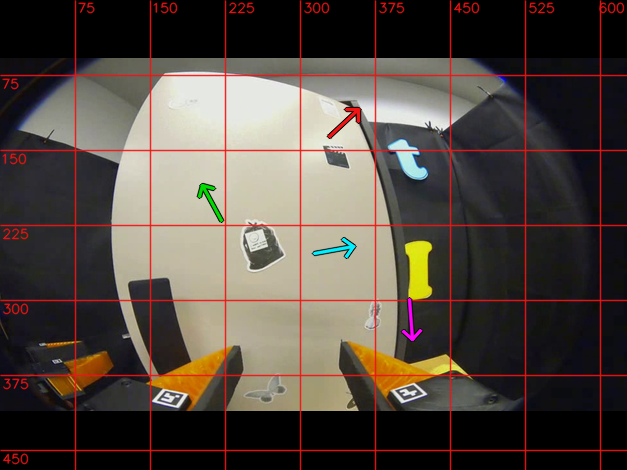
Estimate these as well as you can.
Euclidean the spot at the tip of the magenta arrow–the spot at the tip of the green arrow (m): 1.111
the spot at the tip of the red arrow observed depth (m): 0.350
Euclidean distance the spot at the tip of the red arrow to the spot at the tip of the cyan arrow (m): 0.327
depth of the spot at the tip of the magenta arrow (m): 0.837
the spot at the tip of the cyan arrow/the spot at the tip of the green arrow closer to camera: spot at the tip of the green arrow
